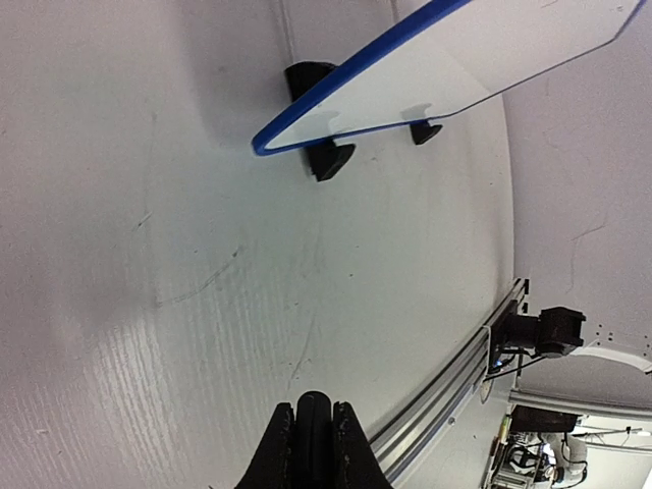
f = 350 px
Guess how far the point at [410, 287] is from the lens. Roughly is fine. Answer in a sentence.
From the viewpoint of this photo, the point at [410, 287] is 319 mm away.
Guess how far the point at [63, 147] is from the lens. Roughly is fine. Answer in a sentence.
From the viewpoint of this photo, the point at [63, 147] is 114 mm away.
Guess how far the point at [397, 200] is from the lens. Roughly is fine. Answer in a sentence.
From the viewpoint of this photo, the point at [397, 200] is 301 mm away.
Guess how far the point at [530, 349] is from the lens. Roughly is fine. Answer in a sentence.
From the viewpoint of this photo, the point at [530, 349] is 524 mm away.
Guess how far the point at [175, 264] is from the lens. Roughly is fine. Answer in a sentence.
From the viewpoint of this photo, the point at [175, 264] is 155 mm away.
Guess how far the point at [301, 387] is from the lens. Roughly is fine. Answer in a sentence.
From the viewpoint of this photo, the point at [301, 387] is 215 mm away.
How far back from the lens is the point at [311, 183]? Roughly is fine. Answer in a sentence.
The range from the camera to the point at [311, 183] is 221 mm.
